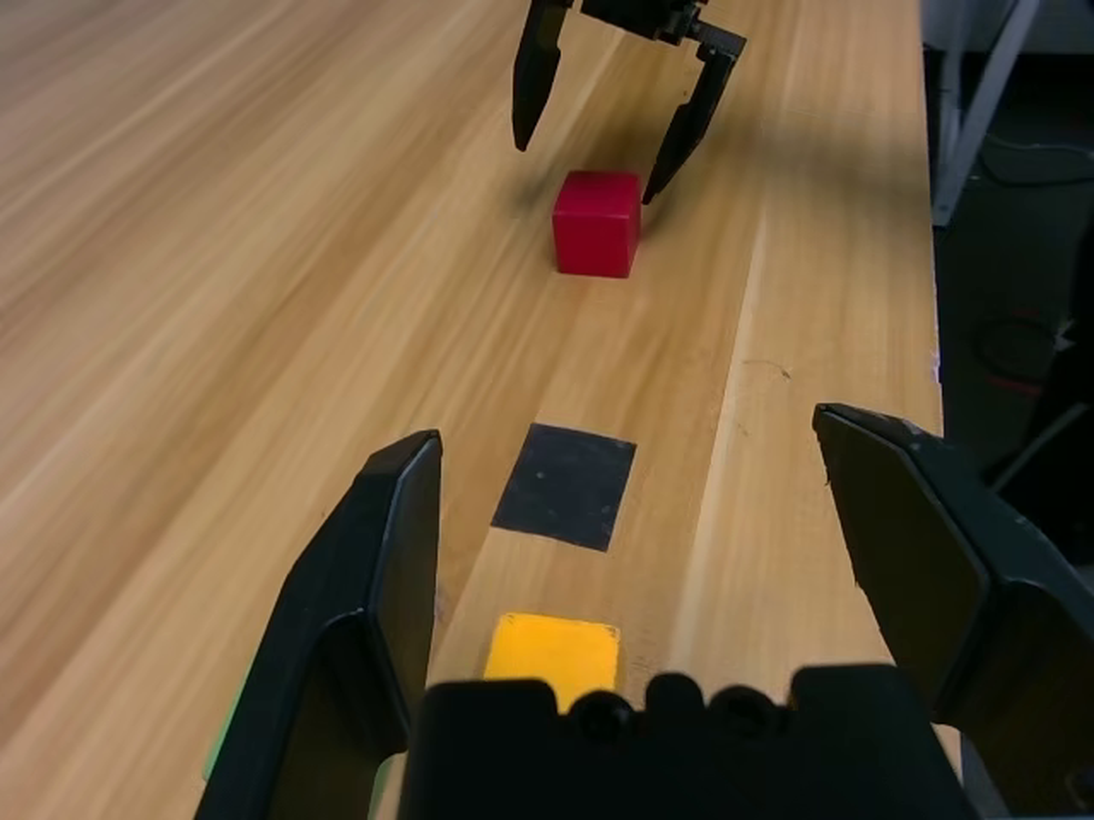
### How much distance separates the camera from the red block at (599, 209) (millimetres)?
349 mm

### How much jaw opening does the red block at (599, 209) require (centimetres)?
4.5 cm

